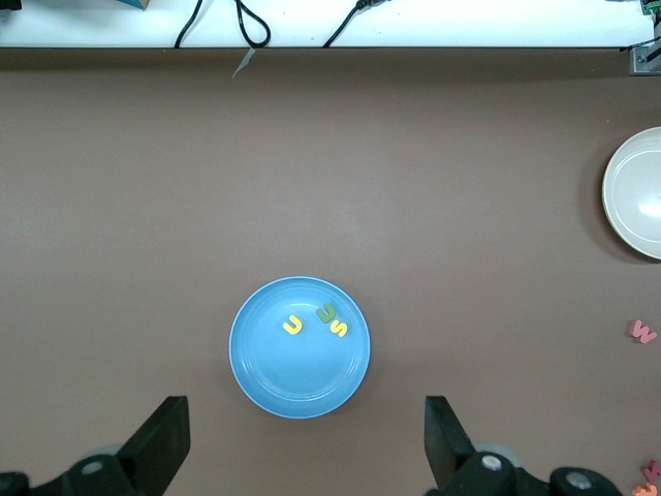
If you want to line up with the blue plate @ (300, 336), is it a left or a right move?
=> left
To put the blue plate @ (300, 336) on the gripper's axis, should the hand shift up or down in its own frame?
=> down
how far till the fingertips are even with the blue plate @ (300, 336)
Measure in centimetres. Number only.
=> 40.7
